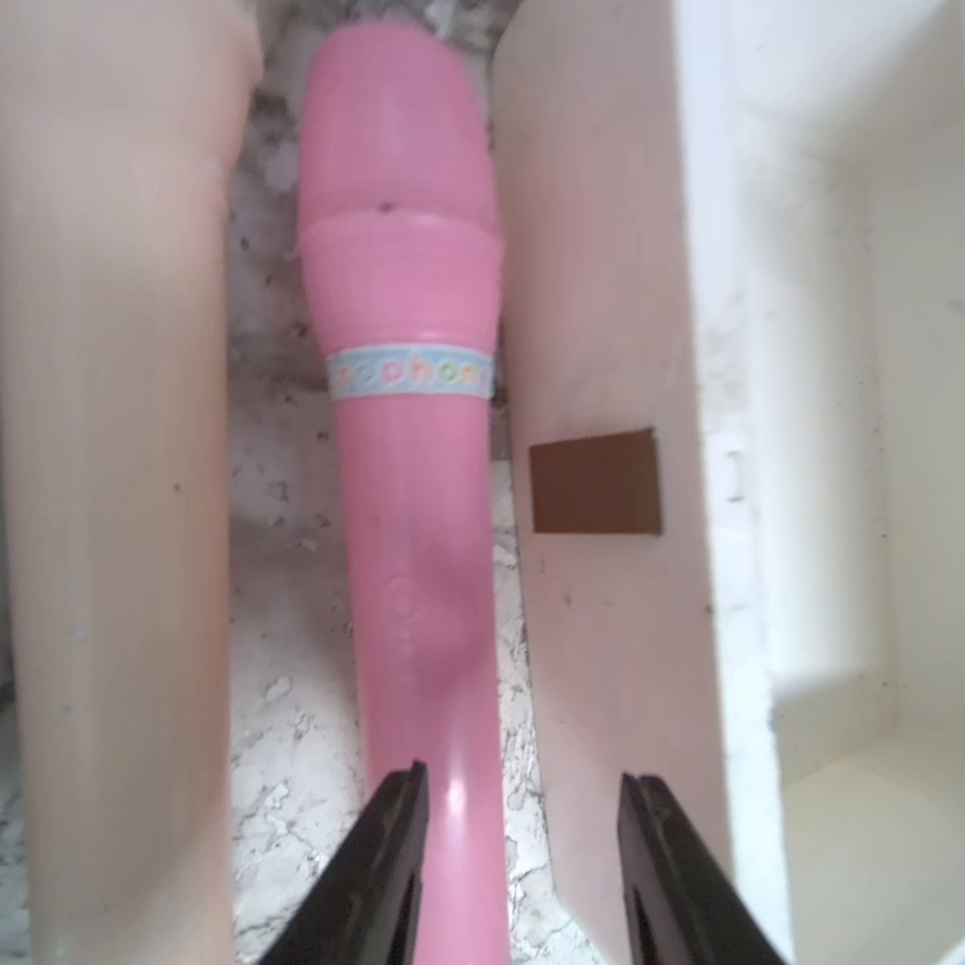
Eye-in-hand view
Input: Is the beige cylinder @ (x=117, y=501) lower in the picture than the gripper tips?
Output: nope
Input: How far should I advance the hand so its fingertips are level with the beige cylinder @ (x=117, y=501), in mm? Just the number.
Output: 16
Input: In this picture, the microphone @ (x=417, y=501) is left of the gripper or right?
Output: left
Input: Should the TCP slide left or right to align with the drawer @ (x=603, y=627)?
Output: right
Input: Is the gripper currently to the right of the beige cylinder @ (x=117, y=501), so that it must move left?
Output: yep
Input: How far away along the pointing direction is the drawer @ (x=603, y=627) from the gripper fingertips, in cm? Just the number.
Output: 3.8
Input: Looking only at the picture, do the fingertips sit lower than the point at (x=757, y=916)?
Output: nope
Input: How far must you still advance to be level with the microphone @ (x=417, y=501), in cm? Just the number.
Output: 3.3
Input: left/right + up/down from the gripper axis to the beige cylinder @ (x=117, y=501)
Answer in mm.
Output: 66 to the left / 47 up
